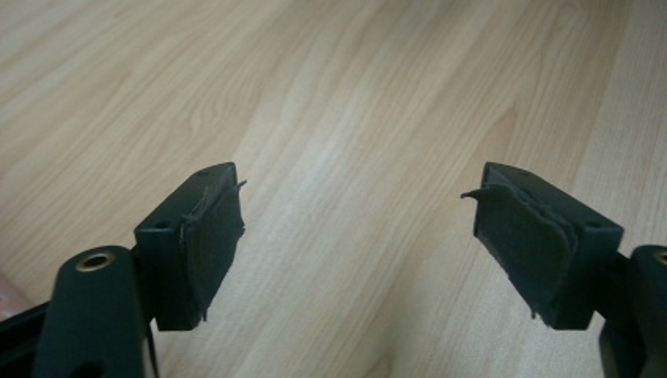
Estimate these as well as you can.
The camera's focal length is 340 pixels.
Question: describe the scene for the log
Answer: Two black gripper fingers are spread open over a light wood-grain surface. Their inner faces have dark padding with ragged edges. Nothing is between the fingers, and only a bit of something pinkish shows at the left edge.

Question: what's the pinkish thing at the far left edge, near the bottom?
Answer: unclear, just a smooth pinkish sliver cut off by the frame

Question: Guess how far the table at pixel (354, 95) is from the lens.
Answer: Close to 200 millimetres.

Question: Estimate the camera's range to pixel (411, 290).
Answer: About 142 millimetres.

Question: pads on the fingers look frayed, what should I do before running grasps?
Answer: Trim the loose edges and re-stick or replace the pads so they don't snag or slip.

